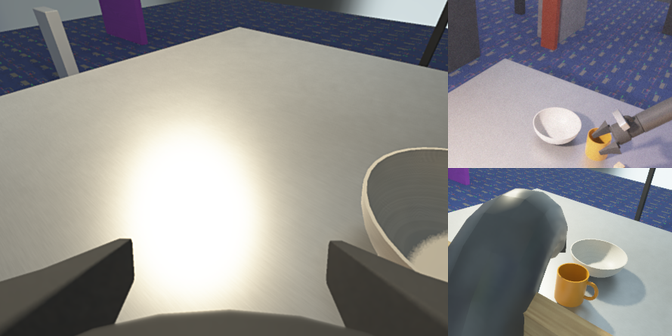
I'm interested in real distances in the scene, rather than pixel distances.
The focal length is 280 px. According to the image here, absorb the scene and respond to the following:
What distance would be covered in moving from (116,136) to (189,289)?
11.08 inches

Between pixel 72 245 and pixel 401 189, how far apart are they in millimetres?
349

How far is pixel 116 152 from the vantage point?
399 millimetres

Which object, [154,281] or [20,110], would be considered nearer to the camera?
[154,281]

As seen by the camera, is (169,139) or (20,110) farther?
(20,110)

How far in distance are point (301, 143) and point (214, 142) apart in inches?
5.16

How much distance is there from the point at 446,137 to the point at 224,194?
1.203ft

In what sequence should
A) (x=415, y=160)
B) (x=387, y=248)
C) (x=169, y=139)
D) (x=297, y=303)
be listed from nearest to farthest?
(x=387, y=248), (x=297, y=303), (x=415, y=160), (x=169, y=139)

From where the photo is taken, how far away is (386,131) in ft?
1.447

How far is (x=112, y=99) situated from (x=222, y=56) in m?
0.323

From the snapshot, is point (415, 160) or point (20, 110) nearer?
point (415, 160)

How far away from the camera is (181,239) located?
0.934ft

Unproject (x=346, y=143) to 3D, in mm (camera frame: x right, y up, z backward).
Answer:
(184, 37, -415)

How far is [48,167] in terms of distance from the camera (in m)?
0.375

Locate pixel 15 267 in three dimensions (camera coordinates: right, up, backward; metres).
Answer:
(-0.196, -0.094, -0.261)

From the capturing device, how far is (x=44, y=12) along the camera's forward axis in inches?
60.78

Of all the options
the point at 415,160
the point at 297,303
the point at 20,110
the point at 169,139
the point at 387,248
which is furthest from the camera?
the point at 20,110

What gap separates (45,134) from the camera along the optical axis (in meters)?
0.438

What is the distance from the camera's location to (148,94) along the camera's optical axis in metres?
0.547

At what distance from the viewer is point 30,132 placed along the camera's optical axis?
0.442 meters

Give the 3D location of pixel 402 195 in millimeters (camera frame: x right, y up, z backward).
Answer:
(193, -30, -298)

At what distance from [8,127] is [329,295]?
1.716 feet

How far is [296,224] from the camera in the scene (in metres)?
0.298
